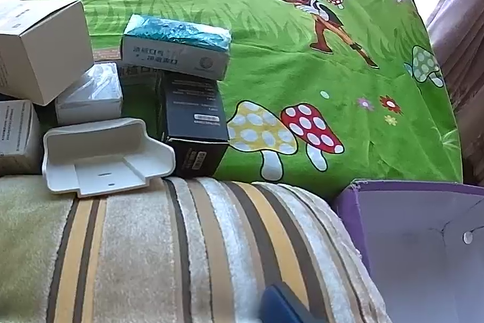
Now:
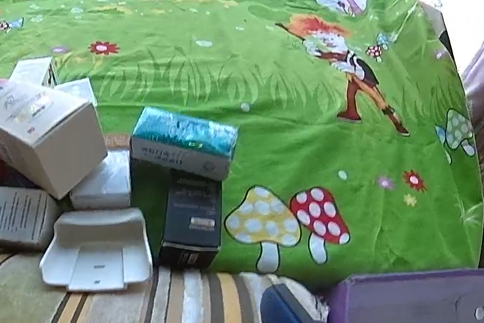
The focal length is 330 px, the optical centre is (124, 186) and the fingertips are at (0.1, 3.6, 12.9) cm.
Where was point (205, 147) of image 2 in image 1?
[201, 44]
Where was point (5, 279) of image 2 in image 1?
out of view
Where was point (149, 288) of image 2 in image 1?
[168, 189]
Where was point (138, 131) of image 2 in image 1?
[128, 33]
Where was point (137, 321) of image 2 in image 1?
[168, 220]
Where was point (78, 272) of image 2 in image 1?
[82, 180]
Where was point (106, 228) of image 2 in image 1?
[102, 135]
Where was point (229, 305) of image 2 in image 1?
[258, 203]
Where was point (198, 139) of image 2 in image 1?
[193, 37]
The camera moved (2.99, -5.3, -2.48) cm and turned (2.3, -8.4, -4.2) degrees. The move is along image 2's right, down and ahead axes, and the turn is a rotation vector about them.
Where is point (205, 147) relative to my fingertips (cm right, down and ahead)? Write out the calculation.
In image 1: (201, 44)
Lens distortion: too large to triangulate
Depth by eye ≈ 20.8 cm
Right of the camera ≈ 5.3 cm
Down from the camera ≈ -2.5 cm
Offset = (right, down, depth) - fingertips = (5.3, -2.5, 20.8) - (0.1, 3.6, 12.9) = (5.2, -6.1, 7.9) cm
If I closed now, would that point be between the fingertips? no
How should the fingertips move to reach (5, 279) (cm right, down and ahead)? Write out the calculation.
In image 1: out of view, so can't triangulate
Depth by eye ≈ 18.2 cm
Right of the camera ≈ -7.1 cm
Down from the camera ≈ 5.5 cm
Offset = (right, down, depth) - fingertips = (-7.1, 5.5, 18.2) - (0.1, 3.6, 12.9) = (-7.2, 1.9, 5.3) cm
If I closed now, would that point be between the fingertips? no
